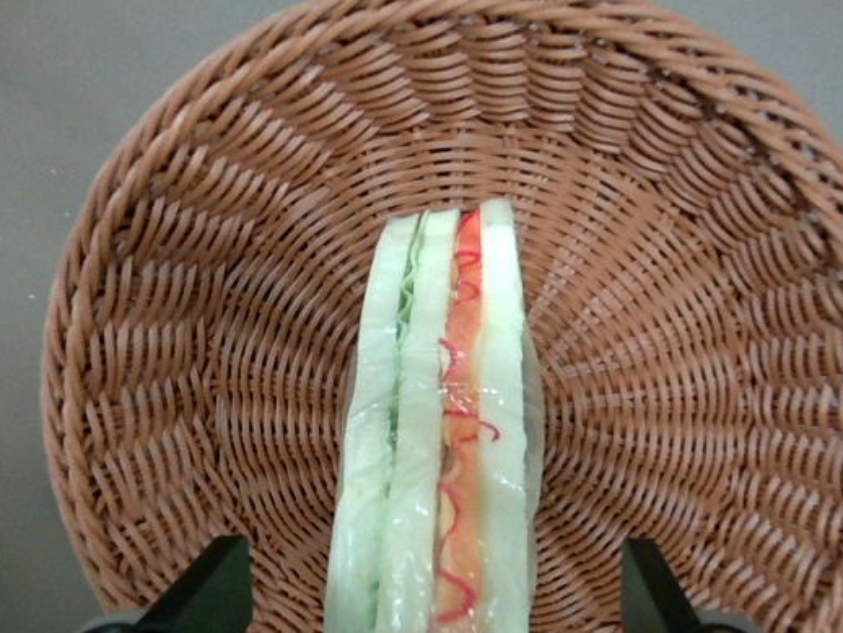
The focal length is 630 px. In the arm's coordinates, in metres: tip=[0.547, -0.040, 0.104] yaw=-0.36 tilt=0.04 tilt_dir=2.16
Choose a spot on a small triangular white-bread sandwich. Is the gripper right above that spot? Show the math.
Small triangular white-bread sandwich: pixel (435, 484)
Going straight down, the gripper lands at: (440, 547)
Offset right in the picture ≈ 0.000 m
Offset up in the picture ≈ 0.018 m
Picture right, in the arm's axes = (cos(yaw), sin(yaw)) = (cos(-0.36), sin(-0.36)) = (0.936, -0.352)
Picture up, in the arm's axes = (-sin(yaw), cos(yaw)) = (0.352, 0.936)
Move = offset right × picture right + offset up × picture up = 0.000 × (0.936, -0.352) + 0.018 × (0.352, 0.936) = (0.006, 0.017) m
Goal = tip + move = (0.547, -0.040) + (0.006, 0.017) = (0.553, -0.023) m
Length of the move = √(0.006² + 0.017²) = 0.018 m
Lined up (within 0.02 m)? 0.018 < 0.02, so yes
